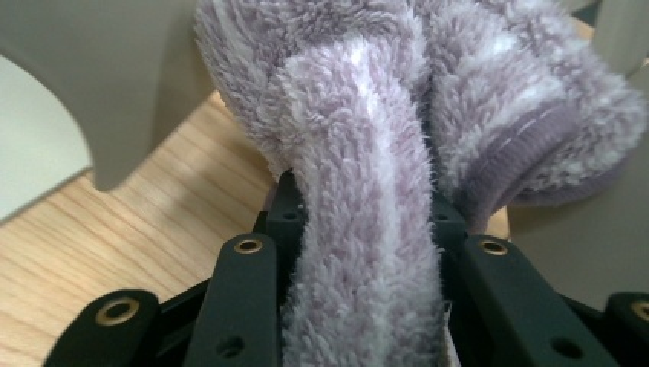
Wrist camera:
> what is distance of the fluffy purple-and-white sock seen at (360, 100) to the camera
8cm
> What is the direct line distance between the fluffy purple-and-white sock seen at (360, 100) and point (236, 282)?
5cm
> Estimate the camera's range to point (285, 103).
9cm
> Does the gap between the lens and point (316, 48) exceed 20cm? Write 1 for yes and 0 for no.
0
